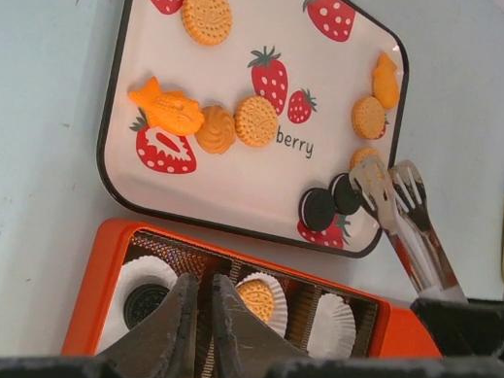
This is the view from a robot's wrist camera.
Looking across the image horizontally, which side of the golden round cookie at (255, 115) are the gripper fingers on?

left

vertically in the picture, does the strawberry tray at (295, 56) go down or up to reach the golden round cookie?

down

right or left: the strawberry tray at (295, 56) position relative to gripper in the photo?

right

